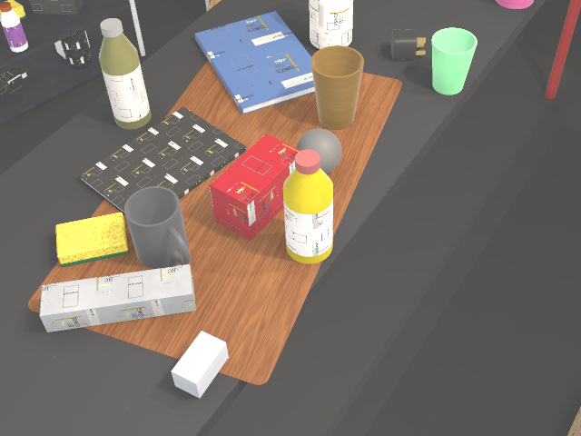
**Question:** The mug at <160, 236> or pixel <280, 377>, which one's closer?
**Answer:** mug at <160, 236>

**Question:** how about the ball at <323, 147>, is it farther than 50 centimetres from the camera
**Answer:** Yep.

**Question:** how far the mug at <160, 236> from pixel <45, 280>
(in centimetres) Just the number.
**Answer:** 17.2

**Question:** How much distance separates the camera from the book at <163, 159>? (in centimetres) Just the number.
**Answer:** 113.9

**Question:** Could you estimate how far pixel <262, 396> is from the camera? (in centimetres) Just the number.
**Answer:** 157.4

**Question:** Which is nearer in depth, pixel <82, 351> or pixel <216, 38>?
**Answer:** pixel <82, 351>

